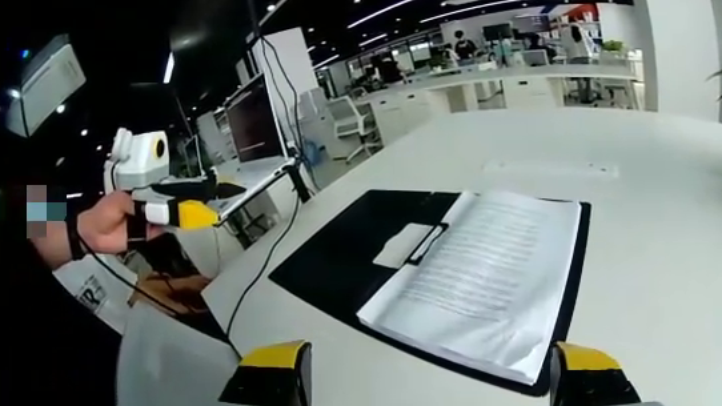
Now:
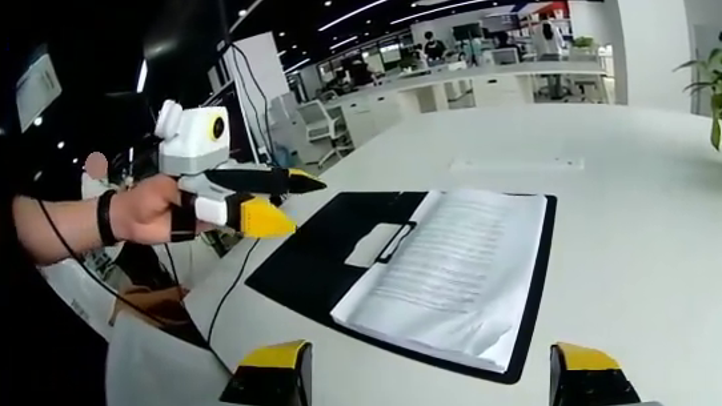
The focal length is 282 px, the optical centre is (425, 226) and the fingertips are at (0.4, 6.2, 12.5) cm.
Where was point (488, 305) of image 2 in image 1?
[520, 314]
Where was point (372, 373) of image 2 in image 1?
[396, 378]
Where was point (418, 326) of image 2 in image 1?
[449, 333]
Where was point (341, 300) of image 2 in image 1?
[369, 301]
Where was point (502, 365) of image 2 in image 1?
[532, 377]
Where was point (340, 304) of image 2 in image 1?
[367, 305]
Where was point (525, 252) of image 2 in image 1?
[559, 260]
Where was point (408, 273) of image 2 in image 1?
[439, 276]
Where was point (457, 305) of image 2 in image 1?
[489, 313]
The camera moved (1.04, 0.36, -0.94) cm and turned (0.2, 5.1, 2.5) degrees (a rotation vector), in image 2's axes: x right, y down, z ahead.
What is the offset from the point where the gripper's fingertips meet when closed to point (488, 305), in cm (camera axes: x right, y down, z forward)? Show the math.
Same point in image 1: (520, 314)
Lens distortion: small
With the camera's turn undone = (520, 314) rotated by (-0.2, -5.1, -2.5) degrees = (497, 309)
Shift in x = 497 - 488 = 9 px, too small to triangulate
Depth by eye ≈ 27.7 cm
Right of the camera ≈ 6.5 cm
Down from the camera ≈ 8.0 cm
Offset = (right, down, depth) - fingertips = (6.5, 8.0, 27.7) - (0.4, 6.2, 12.5) = (6.1, 1.8, 15.2) cm
Between the fingers? no
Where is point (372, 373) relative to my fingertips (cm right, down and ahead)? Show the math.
Same point in image 1: (396, 378)
Lens distortion: noticeable, but triangulation still works here
With the camera's turn undone = (396, 378) rotated by (-0.2, -5.1, -2.5) degrees = (377, 383)
Shift in y = 383 - 373 = 10 px
Pixels from centre = 383 - 226 = 157 px
Depth = (focal length × move down - pixels from centre × move ahead) / shift = (282 × 0.36 - 157 × (-0.94)) / 10 = (101.52 - (-147.58)) / 10 = 249.1 / 10 = 24.9 cm
Right of the camera ≈ -5.2 cm
Down from the camera ≈ 14.5 cm
Offset = (right, down, depth) - fingertips = (-5.2, 14.5, 24.9) - (0.4, 6.2, 12.5) = (-5.6, 8.3, 12.4) cm
Between the fingers? no
